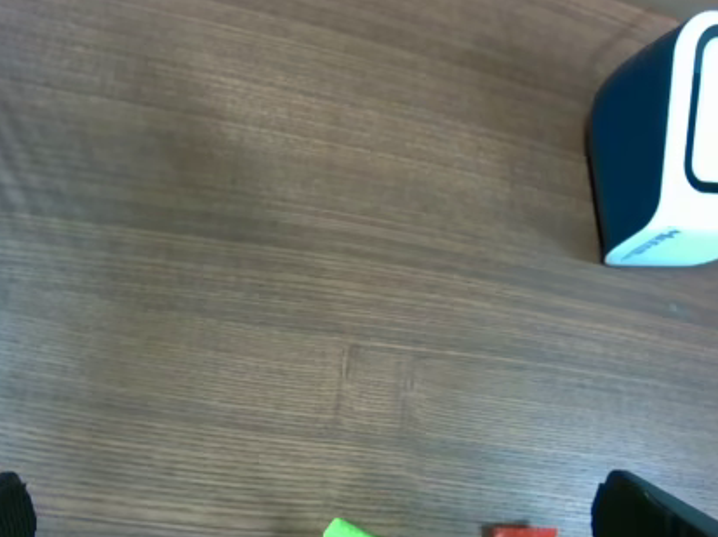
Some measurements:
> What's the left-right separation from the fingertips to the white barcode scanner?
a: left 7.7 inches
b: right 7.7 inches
b
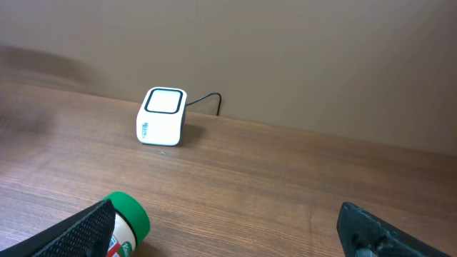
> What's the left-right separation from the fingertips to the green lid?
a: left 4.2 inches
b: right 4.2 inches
a
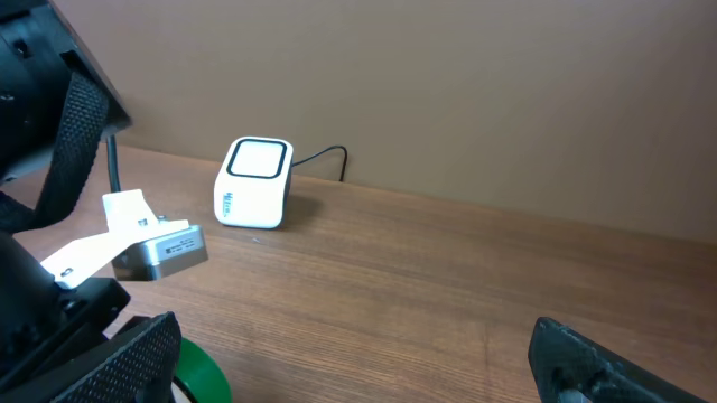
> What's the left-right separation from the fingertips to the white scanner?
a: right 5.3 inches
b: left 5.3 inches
b
